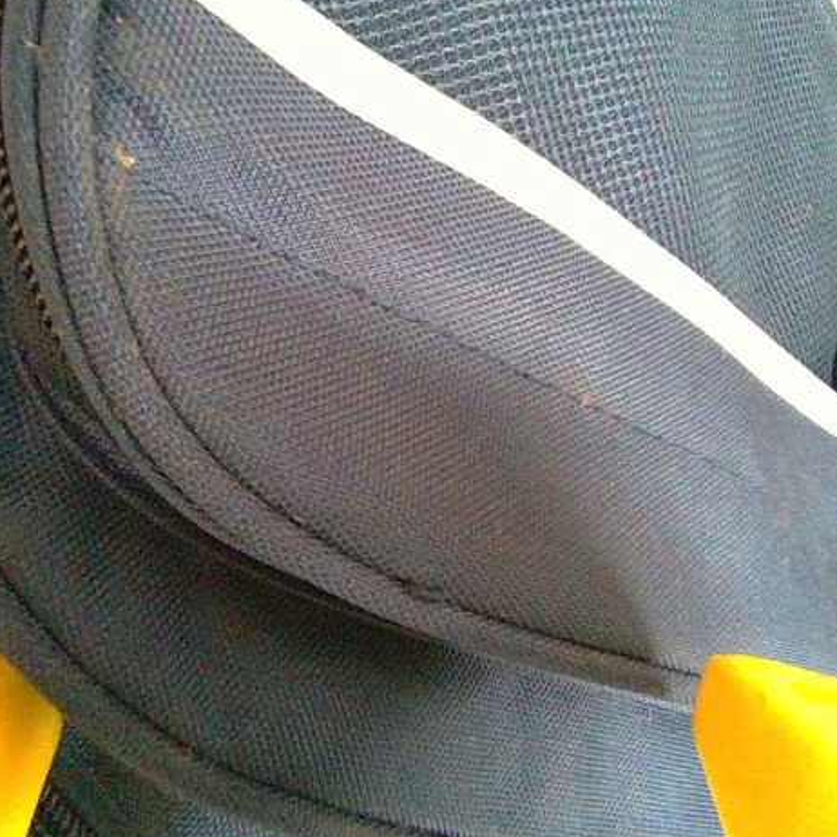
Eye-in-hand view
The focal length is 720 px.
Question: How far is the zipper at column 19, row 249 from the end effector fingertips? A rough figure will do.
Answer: about 0.07 metres

